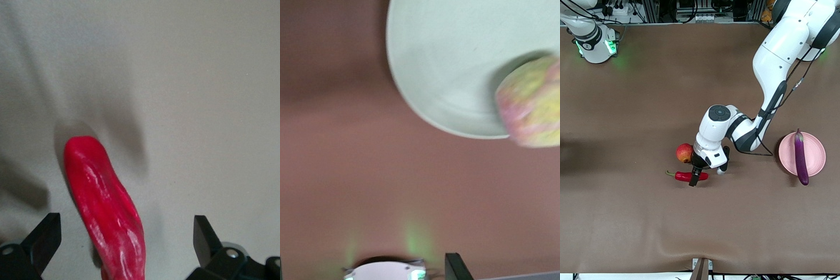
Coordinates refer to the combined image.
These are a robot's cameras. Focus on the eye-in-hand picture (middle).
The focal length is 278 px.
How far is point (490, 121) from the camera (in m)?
0.296
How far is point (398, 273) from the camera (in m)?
0.583
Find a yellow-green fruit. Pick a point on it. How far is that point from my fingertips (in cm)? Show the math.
Where the fingertips would meet: at (363, 258), depth ≈ 16.4 cm
Yellow-green fruit: at (541, 100), depth ≈ 21.7 cm
Forward = object depth - fingertip depth = 21.7 - 16.4 = 5.3 cm
Right of the fingertips ≈ 13.8 cm
Down from the fingertips ≈ -10.5 cm
Straight-line distance = sqrt(forward^2 + right^2 + down^2) = sqrt(5.3^2 + 13.8^2 + (-10.5)^2) = 18.1 cm
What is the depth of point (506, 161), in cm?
36.4
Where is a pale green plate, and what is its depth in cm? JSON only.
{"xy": [451, 64], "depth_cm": 25.2}
